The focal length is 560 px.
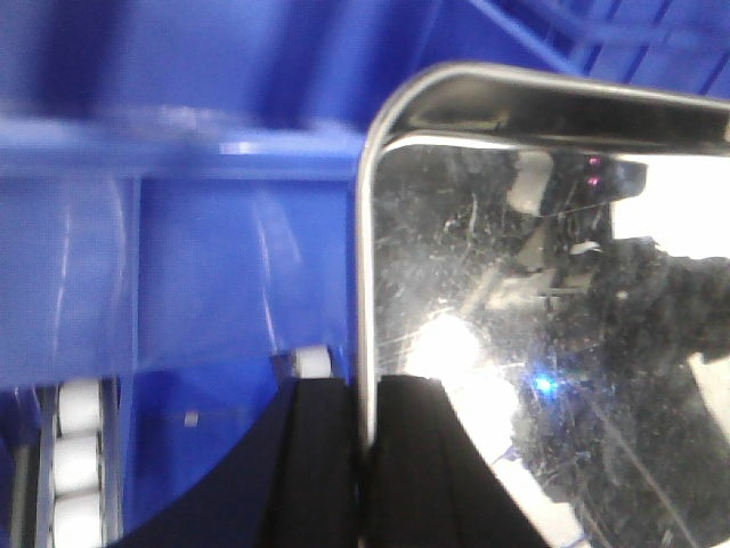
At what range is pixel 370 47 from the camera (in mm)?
574

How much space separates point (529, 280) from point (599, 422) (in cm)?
4.8

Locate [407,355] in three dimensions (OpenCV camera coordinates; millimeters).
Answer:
(15, 28, 151)

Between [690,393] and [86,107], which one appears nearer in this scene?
[690,393]

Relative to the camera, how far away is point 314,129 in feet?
1.935

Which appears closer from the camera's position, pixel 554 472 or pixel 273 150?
pixel 554 472

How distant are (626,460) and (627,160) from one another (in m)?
0.094

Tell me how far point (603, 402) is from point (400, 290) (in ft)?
0.244

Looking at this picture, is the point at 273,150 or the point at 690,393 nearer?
the point at 690,393

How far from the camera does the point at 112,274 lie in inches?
11.61

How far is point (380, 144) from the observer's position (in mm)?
148

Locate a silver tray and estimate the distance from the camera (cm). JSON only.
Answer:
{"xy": [548, 285], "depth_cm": 17.1}

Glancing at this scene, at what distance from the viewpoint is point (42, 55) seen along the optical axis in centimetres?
45.4

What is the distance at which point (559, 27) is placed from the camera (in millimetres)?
579

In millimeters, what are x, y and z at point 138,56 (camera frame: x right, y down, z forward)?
(-181, -165, 489)

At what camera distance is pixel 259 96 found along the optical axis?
21.99 inches

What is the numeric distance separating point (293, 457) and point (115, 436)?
1.013 feet

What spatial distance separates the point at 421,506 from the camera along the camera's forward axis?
73 mm
